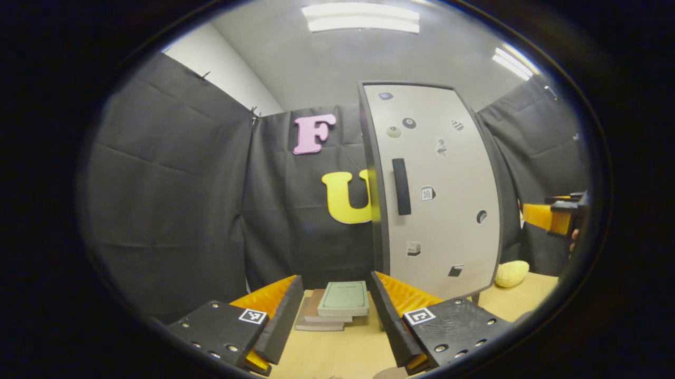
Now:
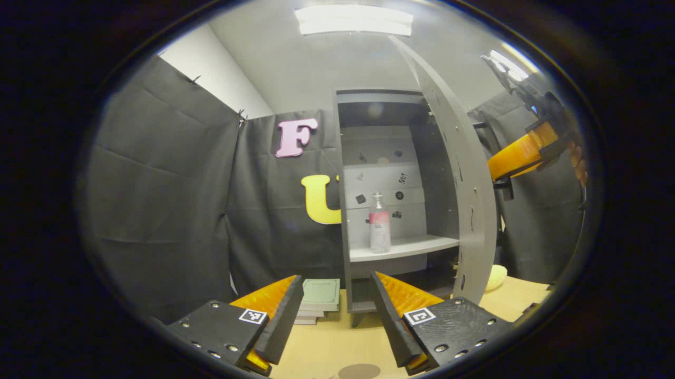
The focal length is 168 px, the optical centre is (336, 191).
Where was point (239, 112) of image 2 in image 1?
[252, 110]
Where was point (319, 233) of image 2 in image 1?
[342, 233]
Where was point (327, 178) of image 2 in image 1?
[349, 175]
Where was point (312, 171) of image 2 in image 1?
[333, 168]
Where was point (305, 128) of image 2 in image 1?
[323, 124]
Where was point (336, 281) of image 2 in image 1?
[362, 283]
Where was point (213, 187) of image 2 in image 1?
[227, 187]
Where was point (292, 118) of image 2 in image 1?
[308, 114]
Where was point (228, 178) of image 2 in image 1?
[243, 177]
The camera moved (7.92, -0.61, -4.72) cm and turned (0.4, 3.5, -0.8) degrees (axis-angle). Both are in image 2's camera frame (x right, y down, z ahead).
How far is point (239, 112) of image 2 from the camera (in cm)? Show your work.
Match in image 1: (252, 110)
Lens distortion: too large to triangulate
Estimated depth ~ 124.1 cm
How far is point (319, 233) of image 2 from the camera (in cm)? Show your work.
Match in image 1: (342, 233)
Lens distortion: too large to triangulate
Estimated depth ~ 100.2 cm
